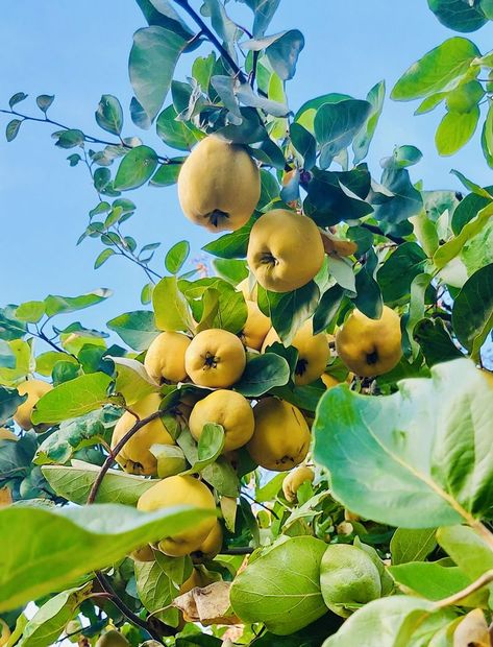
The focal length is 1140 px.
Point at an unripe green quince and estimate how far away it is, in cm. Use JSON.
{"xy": [348, 578], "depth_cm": 88.8}
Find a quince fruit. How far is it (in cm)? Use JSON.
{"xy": [219, 185], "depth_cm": 104.9}
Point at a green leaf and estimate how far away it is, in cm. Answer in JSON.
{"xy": [85, 479], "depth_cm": 110.5}
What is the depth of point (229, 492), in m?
1.06
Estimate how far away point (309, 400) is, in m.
1.13
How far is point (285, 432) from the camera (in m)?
1.10
